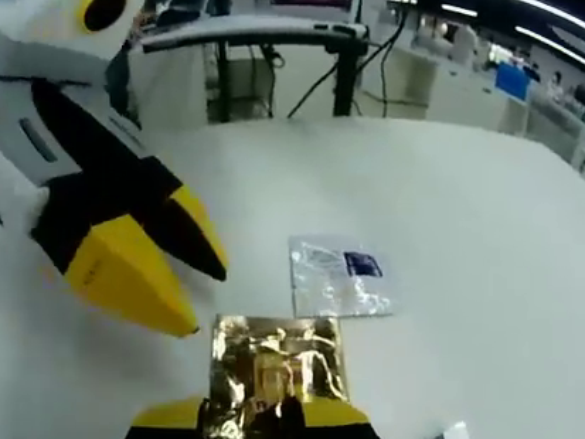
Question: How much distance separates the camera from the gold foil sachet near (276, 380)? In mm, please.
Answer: About 119 millimeters.

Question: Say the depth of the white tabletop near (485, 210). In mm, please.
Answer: About 263 millimeters.

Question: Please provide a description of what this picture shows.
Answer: A robot's grippers with yellow and black fingers are positioned over a white table on which small shiny packets lie, with a large indoor space in the background.

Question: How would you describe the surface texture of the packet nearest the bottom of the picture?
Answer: Its surface is shiny, reflective and creased.

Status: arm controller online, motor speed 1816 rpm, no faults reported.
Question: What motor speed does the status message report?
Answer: The reported motor speed is 1816 rpm.

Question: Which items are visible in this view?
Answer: The view includes gripper fingers, small packets, a table, dark cables and ceiling lights.

